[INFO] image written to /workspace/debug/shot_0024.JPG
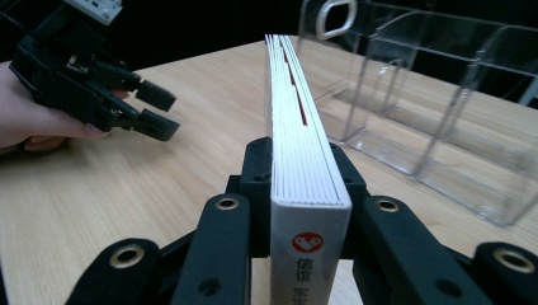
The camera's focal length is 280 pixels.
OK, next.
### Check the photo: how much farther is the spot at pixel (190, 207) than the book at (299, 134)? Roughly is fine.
The spot at pixel (190, 207) is 14 centimetres farther back.

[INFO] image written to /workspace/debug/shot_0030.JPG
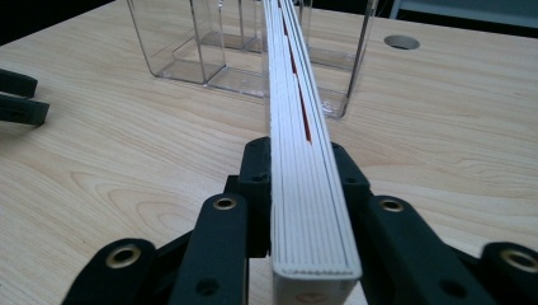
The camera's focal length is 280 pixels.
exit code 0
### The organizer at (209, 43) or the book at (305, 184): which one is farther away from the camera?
The organizer is more distant.

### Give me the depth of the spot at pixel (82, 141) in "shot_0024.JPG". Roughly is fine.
About 30 centimetres.

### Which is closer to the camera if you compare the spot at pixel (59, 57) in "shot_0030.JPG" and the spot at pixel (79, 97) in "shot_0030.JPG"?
The nearer one is the spot at pixel (79, 97) in "shot_0030.JPG".

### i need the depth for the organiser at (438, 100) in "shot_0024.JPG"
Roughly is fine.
Its depth is about 41 centimetres.

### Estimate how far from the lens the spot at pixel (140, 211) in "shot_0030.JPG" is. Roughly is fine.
Roughly 21 centimetres from the viewpoint.

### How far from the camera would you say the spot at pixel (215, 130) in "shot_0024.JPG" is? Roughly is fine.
I'd estimate 33 centimetres.

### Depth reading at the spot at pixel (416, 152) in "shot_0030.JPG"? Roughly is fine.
It's about 24 centimetres away.

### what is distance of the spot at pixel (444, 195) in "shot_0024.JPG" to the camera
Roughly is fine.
Roughly 25 centimetres.

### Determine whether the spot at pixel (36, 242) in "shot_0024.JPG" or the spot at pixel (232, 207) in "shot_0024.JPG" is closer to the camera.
That would be the spot at pixel (232, 207) in "shot_0024.JPG".

